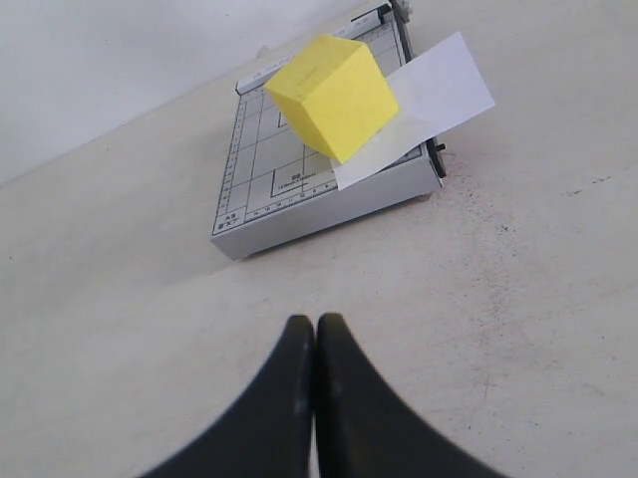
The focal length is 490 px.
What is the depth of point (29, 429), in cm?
40.4
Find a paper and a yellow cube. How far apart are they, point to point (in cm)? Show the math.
Paper: pixel (440, 89), depth ≈ 35.1 cm
Yellow cube: pixel (333, 95), depth ≈ 33.1 cm
Difference in the image plane ≈ 7.7 cm
Depth difference = 35.1 − 33.1 = 2.0 cm
Total distance = √(difference in the image plane² + depth difference²) = √(7.7² + 2.0²) = 8.0 cm
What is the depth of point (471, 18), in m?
0.472
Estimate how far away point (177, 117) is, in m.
0.672
